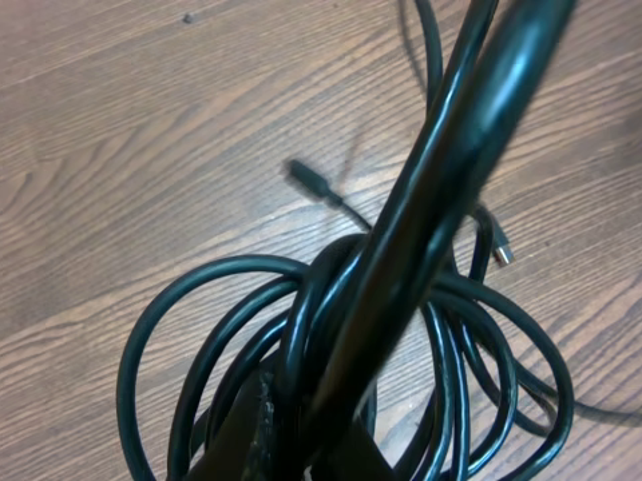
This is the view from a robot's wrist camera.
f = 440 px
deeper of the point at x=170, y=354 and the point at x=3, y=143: the point at x=3, y=143
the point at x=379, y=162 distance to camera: 349 millimeters
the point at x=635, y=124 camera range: 367 millimeters
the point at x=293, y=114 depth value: 361 millimeters
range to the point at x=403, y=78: 376 millimeters
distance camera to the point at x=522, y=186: 346 millimeters
